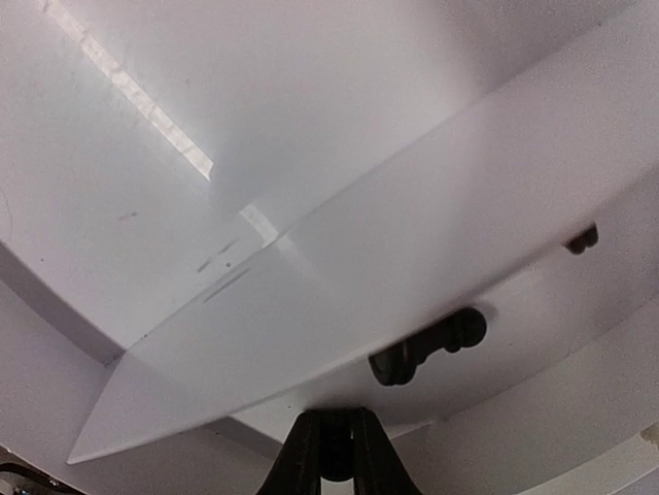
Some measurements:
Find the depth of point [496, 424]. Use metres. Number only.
0.089
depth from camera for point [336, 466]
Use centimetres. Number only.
7.7
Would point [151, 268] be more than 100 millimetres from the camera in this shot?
No.
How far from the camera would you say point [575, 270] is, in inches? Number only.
2.5
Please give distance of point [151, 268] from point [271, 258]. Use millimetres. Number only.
26
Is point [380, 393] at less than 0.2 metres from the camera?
Yes.
